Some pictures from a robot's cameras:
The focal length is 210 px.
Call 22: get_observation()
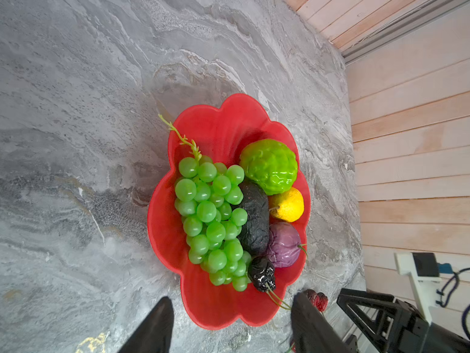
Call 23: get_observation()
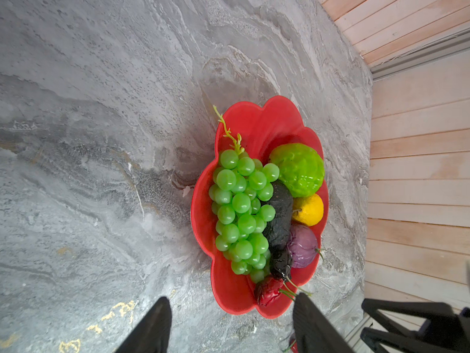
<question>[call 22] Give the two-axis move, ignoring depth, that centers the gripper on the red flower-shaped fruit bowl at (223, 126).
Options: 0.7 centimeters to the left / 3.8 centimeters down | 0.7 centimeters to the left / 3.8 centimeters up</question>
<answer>0.7 centimeters to the left / 3.8 centimeters up</answer>
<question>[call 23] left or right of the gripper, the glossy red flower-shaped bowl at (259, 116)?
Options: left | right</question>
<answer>right</answer>
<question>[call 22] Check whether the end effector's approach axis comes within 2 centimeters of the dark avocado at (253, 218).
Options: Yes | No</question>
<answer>No</answer>
